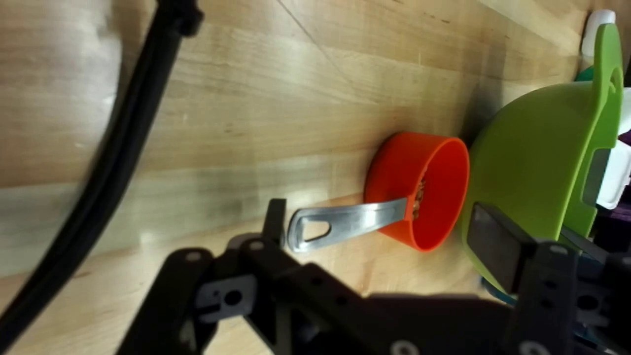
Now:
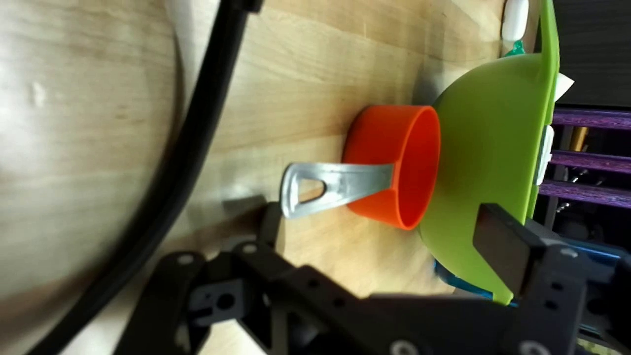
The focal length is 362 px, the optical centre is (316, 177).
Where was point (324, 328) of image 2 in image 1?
on the gripper
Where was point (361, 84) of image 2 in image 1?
[413, 105]
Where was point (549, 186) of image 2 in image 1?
[630, 211]
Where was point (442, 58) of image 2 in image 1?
[503, 78]
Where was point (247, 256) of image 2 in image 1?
on the gripper
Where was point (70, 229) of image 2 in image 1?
[190, 203]
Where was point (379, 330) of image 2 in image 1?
on the gripper
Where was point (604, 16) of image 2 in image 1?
out of view
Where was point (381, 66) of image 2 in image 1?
[434, 88]
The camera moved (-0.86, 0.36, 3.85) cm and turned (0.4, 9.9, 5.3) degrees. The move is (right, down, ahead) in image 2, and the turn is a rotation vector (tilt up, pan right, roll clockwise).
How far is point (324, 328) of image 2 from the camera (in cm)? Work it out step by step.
Match in image 1: it moves with the camera, so can't triangulate
Estimated depth ≈ 7.9 cm
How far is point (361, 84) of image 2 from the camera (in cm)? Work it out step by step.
Match in image 1: (413, 105)
Lens distortion: small
With the camera's turn undone = (413, 105) rotated by (-0.4, -9.9, -5.3) degrees = (342, 104)
Disparity in y = 104 - 84 = 20 px
Pixels from centre = 104 - 177 = -73 px
Depth = (focal length · move down - pixels from centre · move ahead) / disparity = (362 · 0.36 - (-73) · 3.85) / 20 = (130.32 - (-281.05)) / 20 = 411.37 / 20 = 20.6 cm
